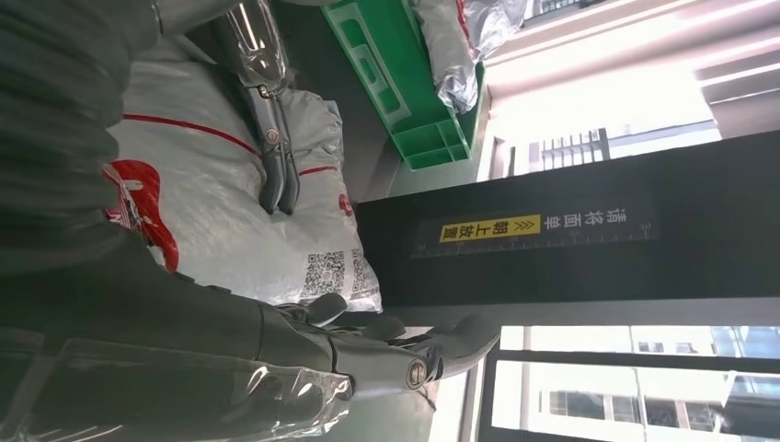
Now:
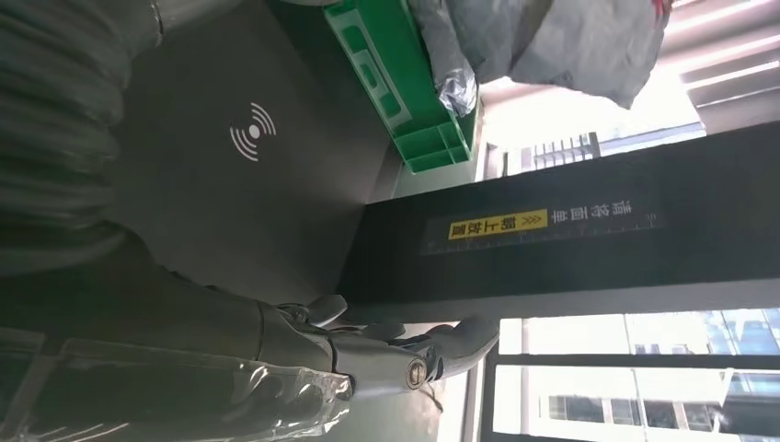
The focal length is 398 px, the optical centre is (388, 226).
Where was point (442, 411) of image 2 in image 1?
[435, 410]
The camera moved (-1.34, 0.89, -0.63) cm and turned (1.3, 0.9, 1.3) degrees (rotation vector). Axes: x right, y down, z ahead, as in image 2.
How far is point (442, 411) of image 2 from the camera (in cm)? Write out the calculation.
Match in image 1: (435, 410)
Lens distortion: small
Corrected for the turn = (435, 410) rotated by (-1.3, -0.9, -1.3) degrees = (433, 420)
Disparity in x = 433 - 442 = -9 px, too small to triangulate
Depth ≈ 62.0 cm
